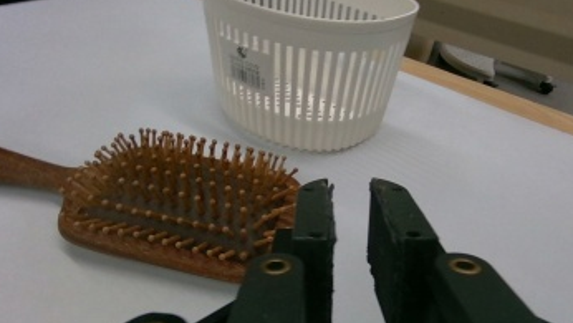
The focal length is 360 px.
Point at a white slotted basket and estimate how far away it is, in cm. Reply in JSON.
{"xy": [308, 43], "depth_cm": 21.3}
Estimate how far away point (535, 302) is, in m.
0.196
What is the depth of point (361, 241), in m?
0.217
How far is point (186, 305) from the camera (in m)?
0.175
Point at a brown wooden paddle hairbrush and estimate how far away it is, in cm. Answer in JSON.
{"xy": [179, 201], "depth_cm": 20.0}
